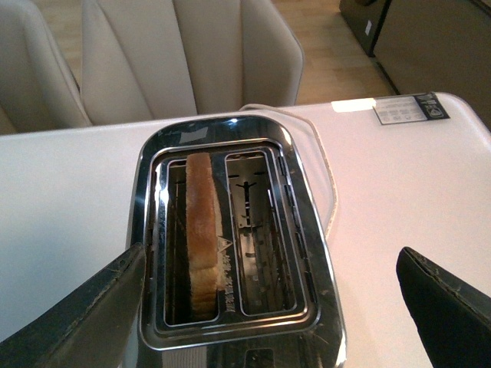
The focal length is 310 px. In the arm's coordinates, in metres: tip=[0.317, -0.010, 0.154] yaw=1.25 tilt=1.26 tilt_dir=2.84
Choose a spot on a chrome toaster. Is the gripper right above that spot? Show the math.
Chrome toaster: at (231, 245)
Spot straight below the gripper: (265, 352)
Offset right in the picture ≈ -0.024 m
Offset up in the picture ≈ 0.072 m
Picture right, in the arm's axes = (cos(yaw), sin(yaw)) = (cos(1.25), sin(1.25)) = (0.315, 0.949)
Picture up, in the arm's axes = (-sin(yaw), cos(yaw)) = (-0.949, 0.315)
Move = offset right * picture right + offset up * picture up = -0.024 * (0.315, 0.949) + 0.072 * (-0.949, 0.315) = (-0.076, 0.000) m
Goal = tip + move = (0.317, -0.010) + (-0.076, 0.000) = (0.241, -0.010) m
Distance to move = sqrt((-0.076)^2 + 0.000^2) = 0.076 m
Lined up (within 0.02 m)? 0.076 >= 0.02, so no
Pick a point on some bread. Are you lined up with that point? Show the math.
Bread: at (201, 231)
Spot straight below the gripper: (265, 352)
Offset right in the picture ≈ -0.040 m
Offset up in the picture ≈ 0.061 m
Picture right, in the arm's axes = (cos(yaw), sin(yaw)) = (cos(1.25), sin(1.25)) = (0.315, 0.949)
Picture up, in the arm's axes = (-sin(yaw), cos(yaw)) = (-0.949, 0.315)
Move = offset right * picture right + offset up * picture up = -0.040 * (0.315, 0.949) + 0.061 * (-0.949, 0.315) = (-0.070, -0.019) m
Goal = tip + move = (0.317, -0.010) + (-0.070, -0.019) = (0.247, -0.029) m
Distance to move = sqrt((-0.070)^2 + (-0.019)^2) = 0.073 m
Lined up (within 0.02 m)? 0.073 >= 0.02, so no
